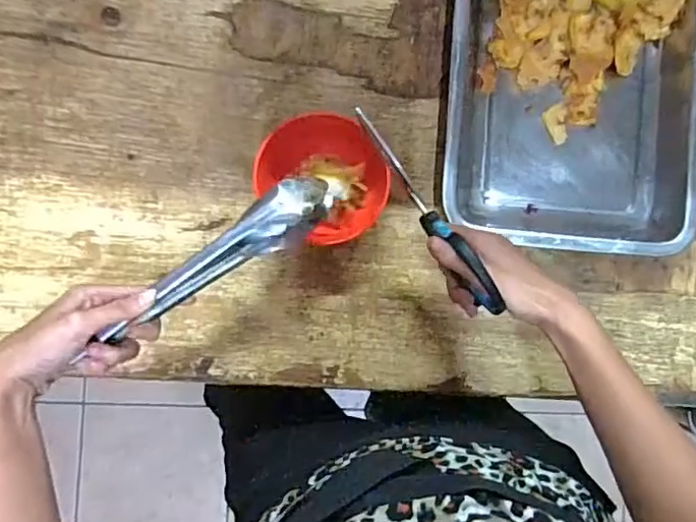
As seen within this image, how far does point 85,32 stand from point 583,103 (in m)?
0.46

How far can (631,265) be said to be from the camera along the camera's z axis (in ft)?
1.81

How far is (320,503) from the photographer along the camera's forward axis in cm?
38.7

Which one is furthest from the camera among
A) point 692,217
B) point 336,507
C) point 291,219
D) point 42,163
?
point 42,163

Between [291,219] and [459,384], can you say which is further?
[459,384]

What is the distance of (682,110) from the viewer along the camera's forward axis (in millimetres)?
526

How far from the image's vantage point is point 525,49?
21.05 inches

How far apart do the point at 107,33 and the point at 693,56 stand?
1.774 ft

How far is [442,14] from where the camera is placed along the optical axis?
556 millimetres

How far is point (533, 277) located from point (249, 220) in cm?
21.9

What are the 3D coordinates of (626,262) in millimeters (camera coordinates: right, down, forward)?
(280, 1, 550)

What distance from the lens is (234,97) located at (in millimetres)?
559

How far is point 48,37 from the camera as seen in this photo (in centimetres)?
56.1

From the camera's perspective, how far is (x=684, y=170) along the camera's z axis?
1.689 feet

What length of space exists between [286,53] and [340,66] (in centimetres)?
5.1

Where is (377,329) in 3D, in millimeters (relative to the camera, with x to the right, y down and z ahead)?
(29, 64, 546)

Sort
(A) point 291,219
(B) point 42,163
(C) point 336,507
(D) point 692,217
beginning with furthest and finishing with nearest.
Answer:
1. (B) point 42,163
2. (D) point 692,217
3. (A) point 291,219
4. (C) point 336,507

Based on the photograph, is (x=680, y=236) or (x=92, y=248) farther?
(x=92, y=248)

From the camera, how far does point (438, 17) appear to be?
558 mm

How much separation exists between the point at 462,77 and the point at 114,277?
357mm

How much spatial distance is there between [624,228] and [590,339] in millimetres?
201

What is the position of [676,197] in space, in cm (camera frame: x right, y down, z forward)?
(31.6, -6.1, 52.0)
